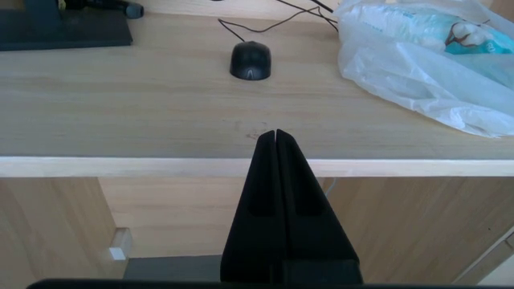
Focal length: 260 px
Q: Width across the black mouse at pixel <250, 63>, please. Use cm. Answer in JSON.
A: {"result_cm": 5.1}
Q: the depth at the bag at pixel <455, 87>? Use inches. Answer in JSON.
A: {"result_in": 10.4}
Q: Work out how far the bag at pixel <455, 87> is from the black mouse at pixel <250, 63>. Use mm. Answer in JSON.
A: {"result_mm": 228}
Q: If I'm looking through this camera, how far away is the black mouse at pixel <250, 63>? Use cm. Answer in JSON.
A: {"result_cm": 33.0}
